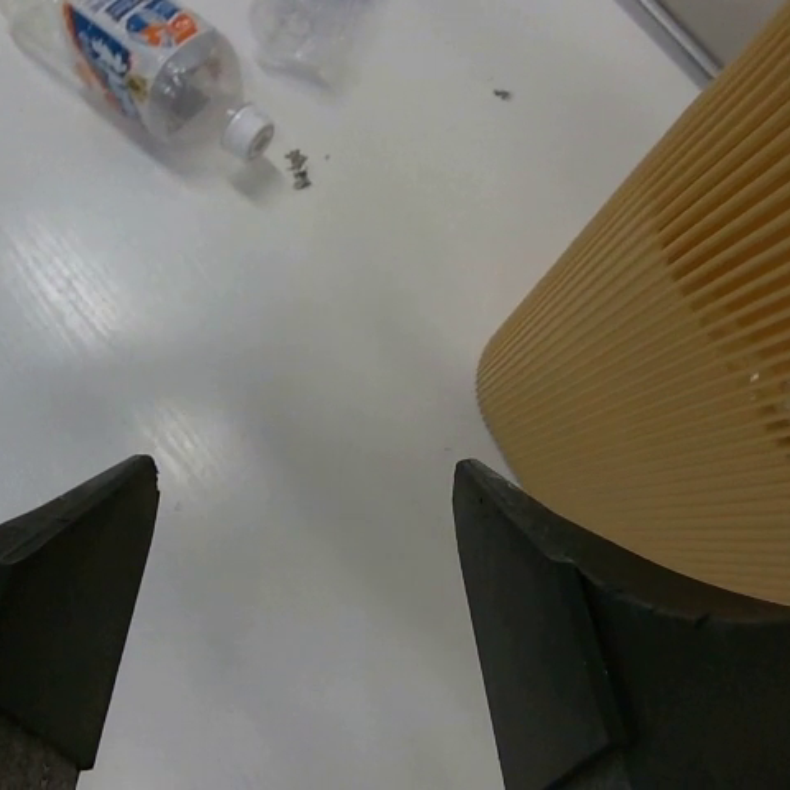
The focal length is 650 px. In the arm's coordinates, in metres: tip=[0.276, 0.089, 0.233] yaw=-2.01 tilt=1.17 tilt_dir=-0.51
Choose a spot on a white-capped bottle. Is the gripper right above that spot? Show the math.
White-capped bottle: pixel (150, 58)
Going straight down, the gripper lands at: (254, 539)
Offset right in the image ≈ -0.071 m
Offset up in the image ≈ 0.259 m
Image right, in the arm's axes = (cos(yaw), sin(yaw)) = (cos(-2.01), sin(-2.01)) = (-0.425, -0.905)
Image up, in the arm's axes = (-sin(yaw), cos(yaw)) = (0.905, -0.425)
Move = offset right * image right + offset up * image up = -0.071 * (-0.425, -0.905) + 0.259 * (0.905, -0.425) = (0.265, -0.046) m
Goal = tip + move = (0.276, 0.089) + (0.265, -0.046) = (0.541, 0.043) m
Distance to move = sqrt(0.265^2 + (-0.046)^2) = 0.269 m
Lined up (within 0.02 m)? 0.269 >= 0.02, so no
